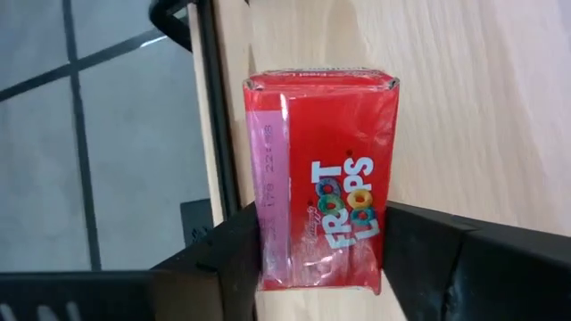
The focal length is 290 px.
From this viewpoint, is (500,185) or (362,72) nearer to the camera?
(362,72)

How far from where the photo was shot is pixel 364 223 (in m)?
0.087

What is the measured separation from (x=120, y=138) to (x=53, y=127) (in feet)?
1.837

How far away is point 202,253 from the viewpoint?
6.6cm

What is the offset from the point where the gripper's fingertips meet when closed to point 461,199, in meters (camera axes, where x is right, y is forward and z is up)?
(0.102, 0.076, -0.004)

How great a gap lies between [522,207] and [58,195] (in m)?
2.114

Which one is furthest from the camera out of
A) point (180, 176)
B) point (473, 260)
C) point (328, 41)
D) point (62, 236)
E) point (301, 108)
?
point (62, 236)

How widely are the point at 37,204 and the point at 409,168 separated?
222.0 cm

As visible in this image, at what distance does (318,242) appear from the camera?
90 mm

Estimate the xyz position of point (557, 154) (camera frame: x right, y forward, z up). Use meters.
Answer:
(0.161, 0.171, 0.005)

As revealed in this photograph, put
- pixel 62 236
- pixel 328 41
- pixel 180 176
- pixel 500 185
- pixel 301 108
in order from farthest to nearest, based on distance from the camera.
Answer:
pixel 62 236 > pixel 180 176 > pixel 328 41 > pixel 500 185 > pixel 301 108

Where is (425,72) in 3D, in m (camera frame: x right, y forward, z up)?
(0.094, 0.198, 0.062)

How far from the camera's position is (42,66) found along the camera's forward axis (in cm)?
177.5

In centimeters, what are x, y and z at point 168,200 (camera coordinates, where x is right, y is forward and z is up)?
(-58.7, 141.0, -18.2)

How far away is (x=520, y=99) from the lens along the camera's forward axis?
7.05 inches

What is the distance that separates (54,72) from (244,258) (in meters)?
2.247

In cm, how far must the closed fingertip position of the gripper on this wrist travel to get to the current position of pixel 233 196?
27.3

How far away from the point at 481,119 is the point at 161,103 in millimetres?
1513

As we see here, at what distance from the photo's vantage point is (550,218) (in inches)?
6.70

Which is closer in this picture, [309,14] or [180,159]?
[309,14]

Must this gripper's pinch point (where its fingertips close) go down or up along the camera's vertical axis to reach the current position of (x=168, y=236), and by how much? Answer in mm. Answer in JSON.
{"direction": "down", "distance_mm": 340}

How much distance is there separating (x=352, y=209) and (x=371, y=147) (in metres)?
0.019

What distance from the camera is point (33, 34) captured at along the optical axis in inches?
71.65

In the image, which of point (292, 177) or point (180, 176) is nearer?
point (292, 177)

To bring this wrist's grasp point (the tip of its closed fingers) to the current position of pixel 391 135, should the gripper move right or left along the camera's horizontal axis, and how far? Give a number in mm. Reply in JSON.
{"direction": "right", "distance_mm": 19}

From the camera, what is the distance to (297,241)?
8.9 centimetres

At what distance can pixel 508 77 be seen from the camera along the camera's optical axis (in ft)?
0.597
